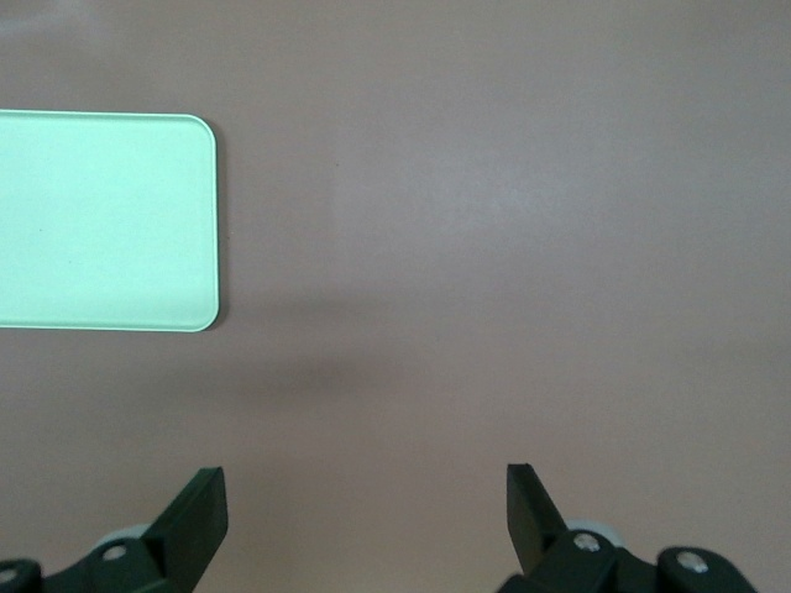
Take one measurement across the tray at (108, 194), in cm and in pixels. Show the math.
Actual size ~ 26.5 cm
Edge pixels: (109, 114), (109, 329)
Size in the image = 329 - 114 = 215 px
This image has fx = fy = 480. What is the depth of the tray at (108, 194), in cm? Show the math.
Depth = focal length * actual size / size in the image = 480 * 26.5 / 215 = 59.2 cm
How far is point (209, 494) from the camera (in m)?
0.136
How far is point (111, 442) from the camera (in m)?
0.627
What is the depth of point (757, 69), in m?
0.570
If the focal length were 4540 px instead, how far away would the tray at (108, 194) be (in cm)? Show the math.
Depth = focal length * actual size / size in the image = 4540 * 26.5 / 215 = 559.6 cm
